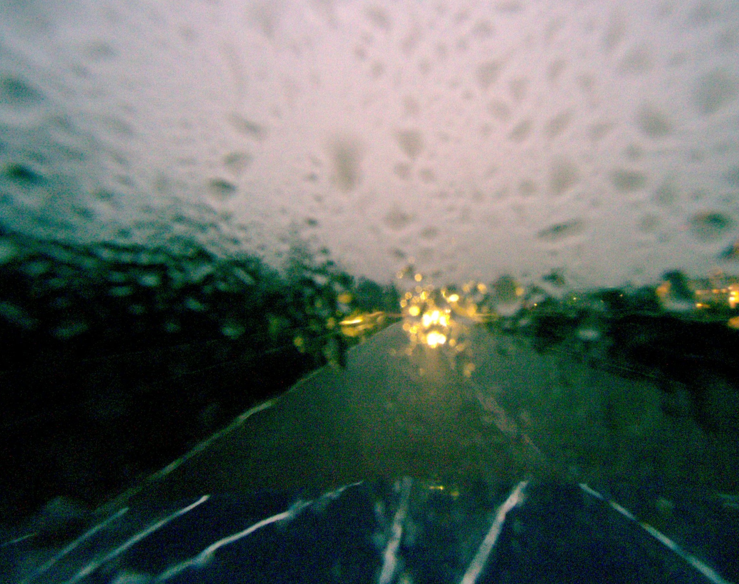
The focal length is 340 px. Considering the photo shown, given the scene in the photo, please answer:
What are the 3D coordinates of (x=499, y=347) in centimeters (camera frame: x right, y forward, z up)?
(549, 1354, -230)

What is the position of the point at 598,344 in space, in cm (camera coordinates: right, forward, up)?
(809, 1098, -184)

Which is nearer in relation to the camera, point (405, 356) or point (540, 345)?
point (405, 356)

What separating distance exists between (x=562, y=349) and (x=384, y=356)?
6408 millimetres

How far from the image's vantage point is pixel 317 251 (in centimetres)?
2362

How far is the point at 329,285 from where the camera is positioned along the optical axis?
32.5 m

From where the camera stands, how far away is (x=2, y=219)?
9.27 metres

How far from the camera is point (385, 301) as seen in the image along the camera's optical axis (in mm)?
72700

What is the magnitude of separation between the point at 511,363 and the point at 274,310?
57.8 feet

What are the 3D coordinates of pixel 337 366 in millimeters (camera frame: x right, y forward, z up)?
(-921, 10595, -2326)

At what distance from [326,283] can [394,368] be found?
2489 cm

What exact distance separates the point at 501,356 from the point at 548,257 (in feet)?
29.6

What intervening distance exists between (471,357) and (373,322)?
2028cm

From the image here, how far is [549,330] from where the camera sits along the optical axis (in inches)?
547

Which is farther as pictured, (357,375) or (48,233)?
(48,233)

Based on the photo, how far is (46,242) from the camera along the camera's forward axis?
900 centimetres

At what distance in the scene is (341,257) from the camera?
3736 cm

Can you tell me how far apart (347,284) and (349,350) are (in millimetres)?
22084

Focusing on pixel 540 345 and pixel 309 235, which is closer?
pixel 540 345

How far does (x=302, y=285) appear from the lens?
23.2 meters

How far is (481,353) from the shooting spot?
38.5 ft

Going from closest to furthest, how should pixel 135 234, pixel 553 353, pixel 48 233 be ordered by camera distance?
pixel 48 233 < pixel 553 353 < pixel 135 234

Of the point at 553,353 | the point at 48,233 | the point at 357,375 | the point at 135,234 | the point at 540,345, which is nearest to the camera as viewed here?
the point at 357,375
